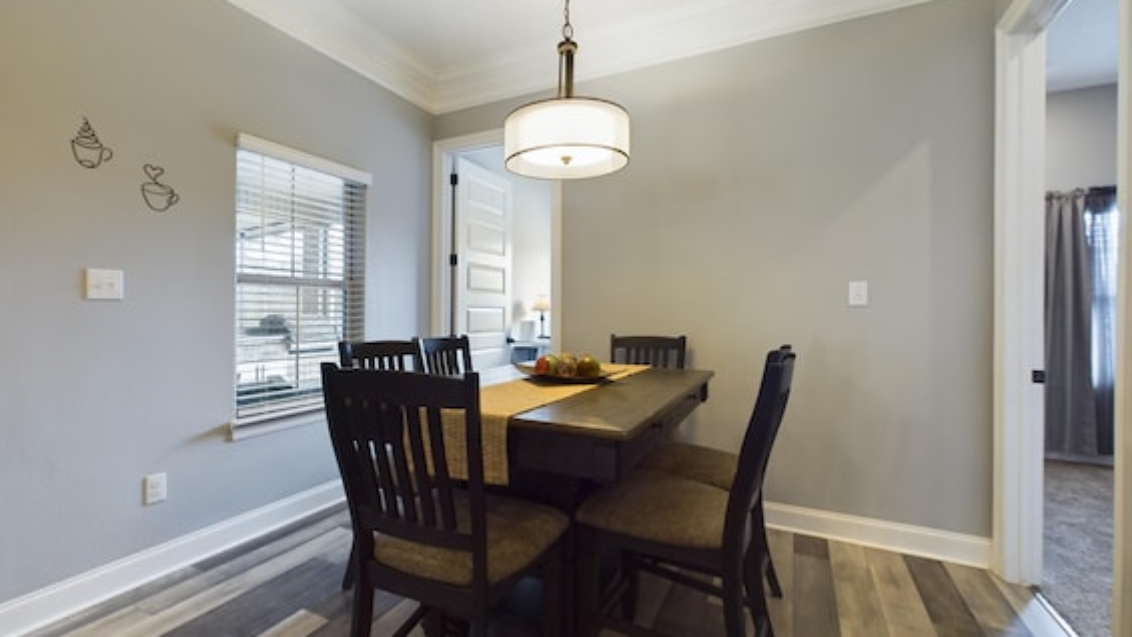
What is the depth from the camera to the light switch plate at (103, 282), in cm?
203.3
